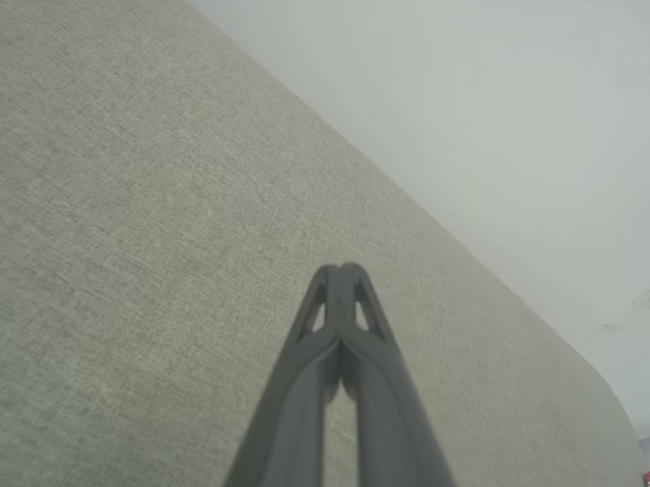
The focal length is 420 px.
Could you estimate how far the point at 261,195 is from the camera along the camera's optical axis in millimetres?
279

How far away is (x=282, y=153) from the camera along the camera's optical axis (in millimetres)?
328

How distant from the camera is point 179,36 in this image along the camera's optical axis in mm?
331

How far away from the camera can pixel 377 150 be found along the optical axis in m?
0.63

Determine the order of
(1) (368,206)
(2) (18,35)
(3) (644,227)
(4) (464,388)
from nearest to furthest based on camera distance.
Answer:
(2) (18,35), (4) (464,388), (1) (368,206), (3) (644,227)

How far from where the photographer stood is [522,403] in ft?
1.17

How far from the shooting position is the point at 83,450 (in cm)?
14.8

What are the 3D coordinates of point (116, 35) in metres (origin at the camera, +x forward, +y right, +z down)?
(0.278, -0.136, -0.137)

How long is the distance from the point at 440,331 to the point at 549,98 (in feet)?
1.33

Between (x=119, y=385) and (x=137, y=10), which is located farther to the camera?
(x=137, y=10)

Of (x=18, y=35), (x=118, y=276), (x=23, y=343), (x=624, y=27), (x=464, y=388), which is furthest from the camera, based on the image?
(x=624, y=27)

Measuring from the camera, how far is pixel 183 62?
312 millimetres

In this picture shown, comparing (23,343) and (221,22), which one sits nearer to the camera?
(23,343)

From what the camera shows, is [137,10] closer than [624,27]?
Yes

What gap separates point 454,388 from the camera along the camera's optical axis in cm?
30.2

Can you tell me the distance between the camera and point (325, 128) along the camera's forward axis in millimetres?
418

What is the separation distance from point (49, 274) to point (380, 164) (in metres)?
0.53

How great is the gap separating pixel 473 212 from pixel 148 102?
21.47 inches

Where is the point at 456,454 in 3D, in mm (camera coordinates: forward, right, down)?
(265, 86, 140)

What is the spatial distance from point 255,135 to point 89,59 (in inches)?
4.42

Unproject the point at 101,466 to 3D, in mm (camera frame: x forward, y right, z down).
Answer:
(149, -79, 79)

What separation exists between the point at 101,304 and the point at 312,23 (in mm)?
484

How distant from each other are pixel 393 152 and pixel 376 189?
0.809 feet
